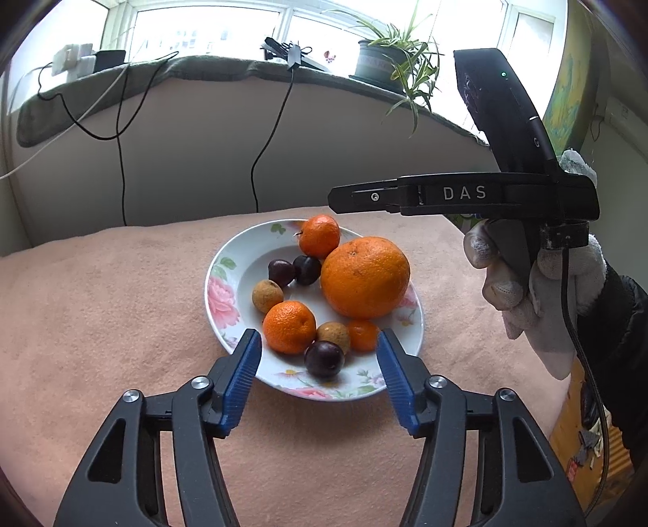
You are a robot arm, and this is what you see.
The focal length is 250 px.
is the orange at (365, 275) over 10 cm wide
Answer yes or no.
no
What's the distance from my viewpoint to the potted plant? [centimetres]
32.0 cm
